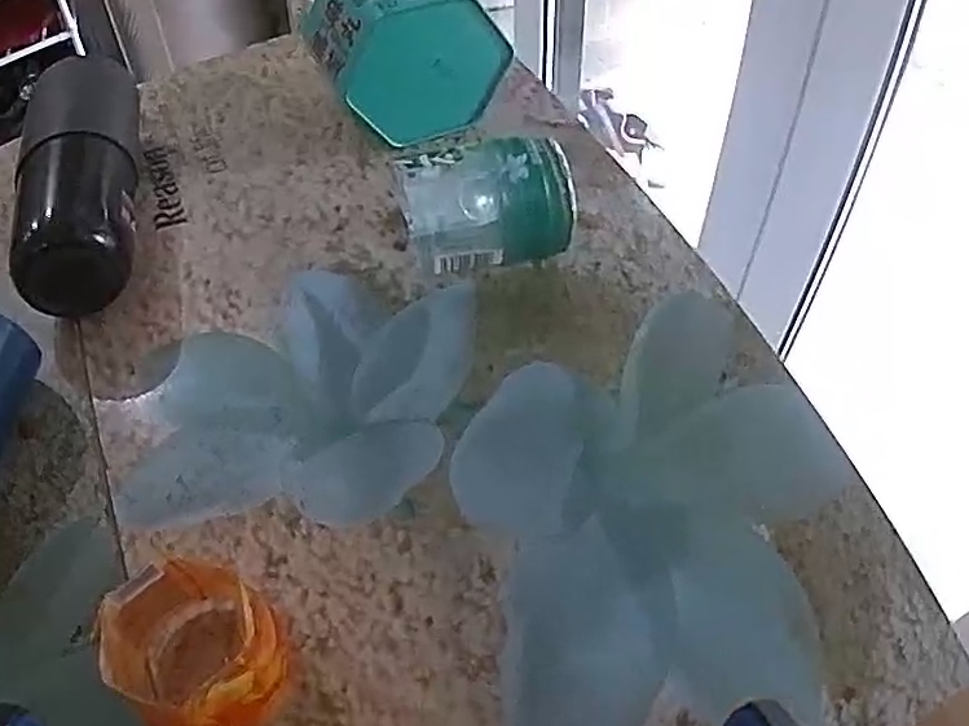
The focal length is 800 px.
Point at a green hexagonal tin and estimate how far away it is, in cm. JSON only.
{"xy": [409, 44], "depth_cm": 39.5}
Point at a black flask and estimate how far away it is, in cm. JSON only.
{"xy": [75, 187], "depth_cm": 37.4}
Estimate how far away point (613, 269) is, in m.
0.396
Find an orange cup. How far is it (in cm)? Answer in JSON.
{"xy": [195, 650], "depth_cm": 31.6}
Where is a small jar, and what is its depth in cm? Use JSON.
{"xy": [487, 203], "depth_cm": 35.2}
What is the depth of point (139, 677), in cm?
29.5
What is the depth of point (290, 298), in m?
0.404
